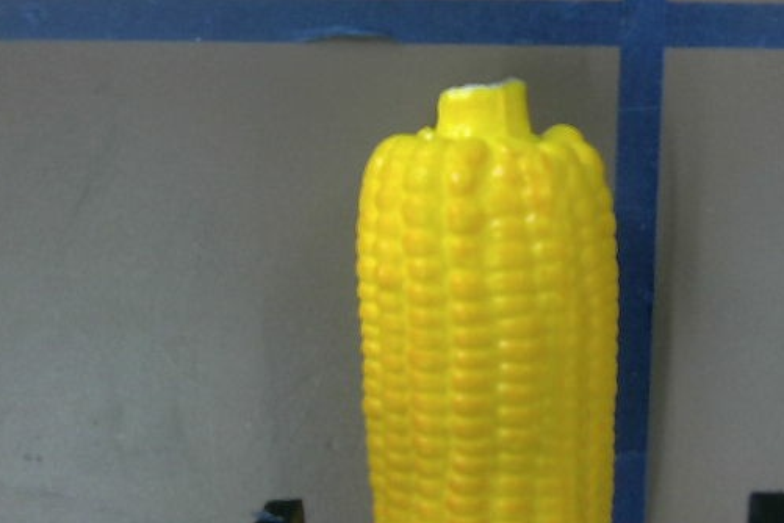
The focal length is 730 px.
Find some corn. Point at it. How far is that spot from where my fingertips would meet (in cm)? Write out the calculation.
Where the fingertips would meet: pixel (522, 513), depth ≈ 16.0 cm
Corn: pixel (487, 268), depth ≈ 12.5 cm
Ahead = object depth - fingertip depth = 12.5 - 16.0 = -3.5 cm
Right of the fingertips ≈ -0.9 cm
Down from the fingertips ≈ -5.5 cm
Distance = sqrt(ahead^2 + right^2 + down^2) = sqrt((-3.5)^2 + (-0.9)^2 + (-5.5)^2) = 6.6 cm
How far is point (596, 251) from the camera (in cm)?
13.2
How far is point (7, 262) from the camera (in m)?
0.165
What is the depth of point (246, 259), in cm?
16.7
